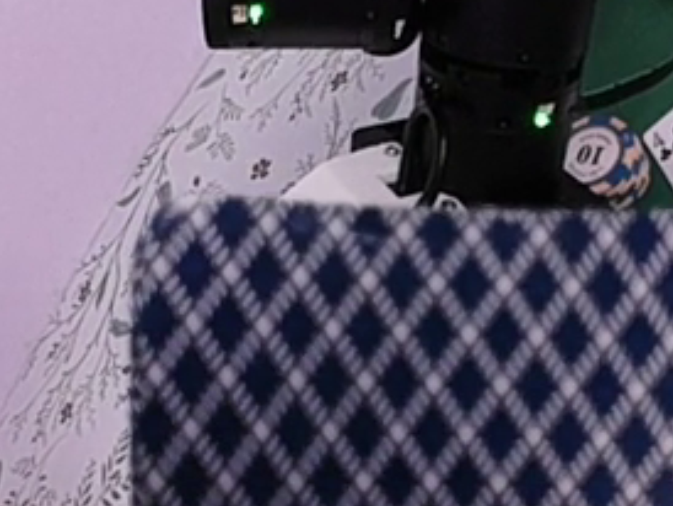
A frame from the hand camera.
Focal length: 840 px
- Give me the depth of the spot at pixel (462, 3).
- 0.238 m
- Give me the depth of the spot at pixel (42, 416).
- 0.570 m
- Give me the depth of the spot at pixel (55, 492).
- 0.523 m
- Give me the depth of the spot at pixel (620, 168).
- 0.325 m
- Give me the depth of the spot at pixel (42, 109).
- 0.573 m
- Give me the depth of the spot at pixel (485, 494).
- 0.048 m
